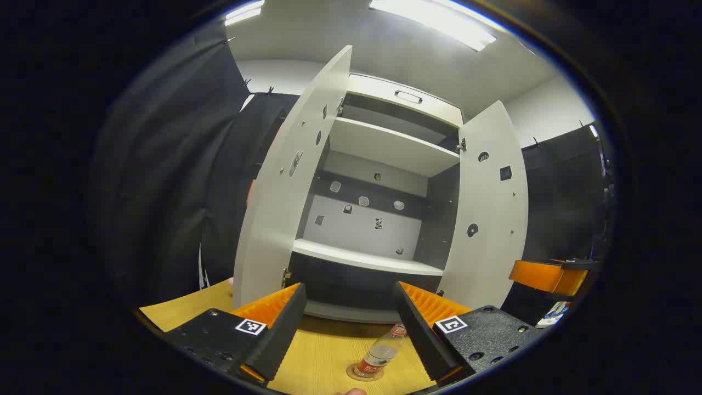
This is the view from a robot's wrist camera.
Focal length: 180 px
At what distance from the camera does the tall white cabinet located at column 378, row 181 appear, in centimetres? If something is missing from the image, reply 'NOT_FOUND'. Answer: 74.4 centimetres.
